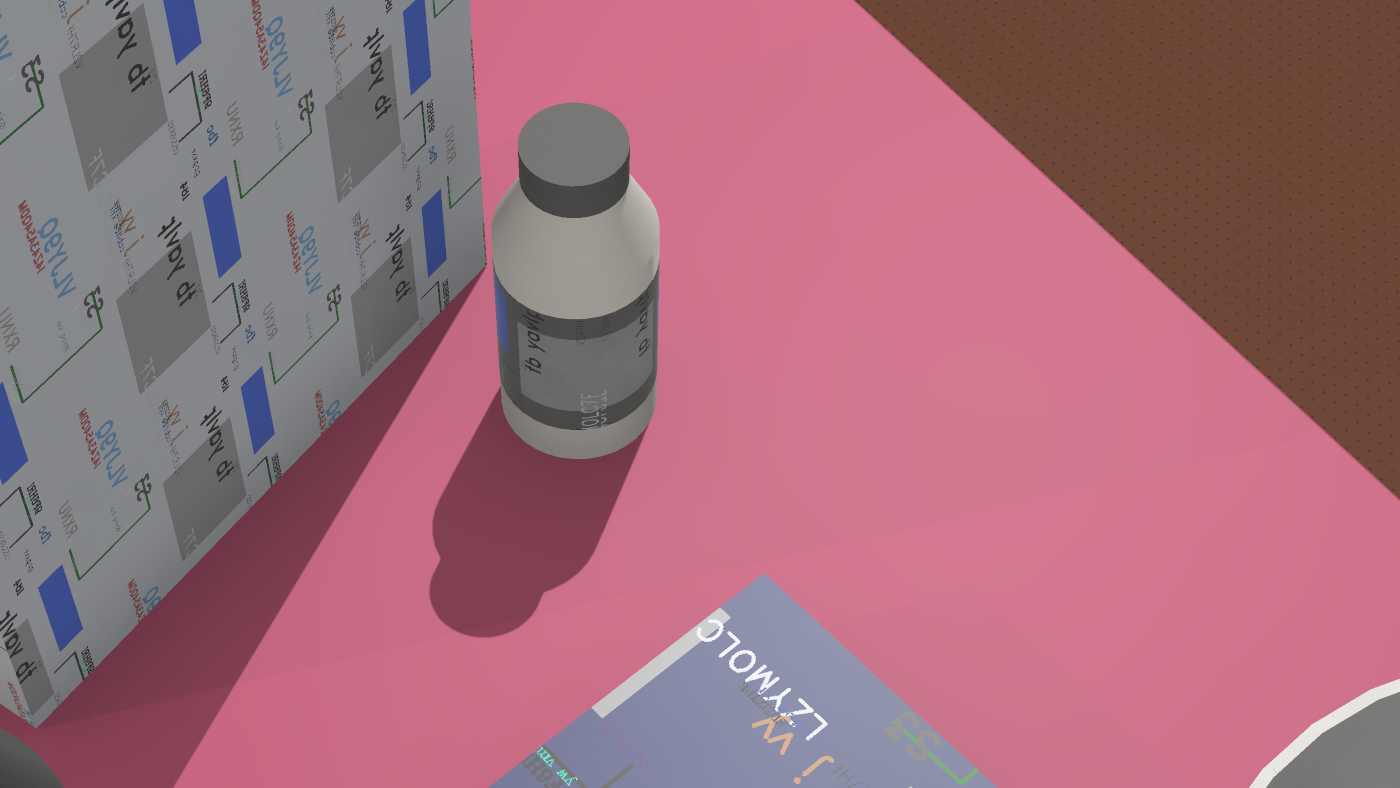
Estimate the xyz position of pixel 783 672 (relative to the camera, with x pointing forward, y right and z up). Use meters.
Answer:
(0.685, 0.022, -0.075)

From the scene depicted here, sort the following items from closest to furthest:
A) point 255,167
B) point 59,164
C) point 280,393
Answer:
point 59,164 < point 255,167 < point 280,393

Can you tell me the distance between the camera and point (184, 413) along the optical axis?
0.687m

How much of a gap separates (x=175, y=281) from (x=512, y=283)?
3.89 inches

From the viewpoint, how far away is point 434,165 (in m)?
0.740

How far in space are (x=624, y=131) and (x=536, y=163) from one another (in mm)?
26

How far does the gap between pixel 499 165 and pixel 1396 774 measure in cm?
35.3

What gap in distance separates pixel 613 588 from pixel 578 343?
2.88 inches

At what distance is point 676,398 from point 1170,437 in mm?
150

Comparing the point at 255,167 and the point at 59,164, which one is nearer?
the point at 59,164

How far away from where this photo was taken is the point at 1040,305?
31.51 inches

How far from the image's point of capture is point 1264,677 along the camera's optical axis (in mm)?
723

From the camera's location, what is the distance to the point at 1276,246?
6.050ft

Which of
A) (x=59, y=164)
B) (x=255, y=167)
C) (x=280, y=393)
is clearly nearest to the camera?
(x=59, y=164)

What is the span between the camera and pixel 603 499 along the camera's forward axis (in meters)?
0.753

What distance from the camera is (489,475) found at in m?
0.757

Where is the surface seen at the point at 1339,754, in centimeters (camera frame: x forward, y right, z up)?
(60.0, 15.0, -8.5)

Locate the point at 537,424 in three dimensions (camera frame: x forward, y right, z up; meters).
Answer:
(0.752, -0.048, -0.009)

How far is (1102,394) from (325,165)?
0.250 meters

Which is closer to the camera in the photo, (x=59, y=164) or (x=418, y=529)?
(x=59, y=164)

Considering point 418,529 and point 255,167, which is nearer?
point 255,167

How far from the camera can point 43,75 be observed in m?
0.561

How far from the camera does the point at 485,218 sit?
2.675ft
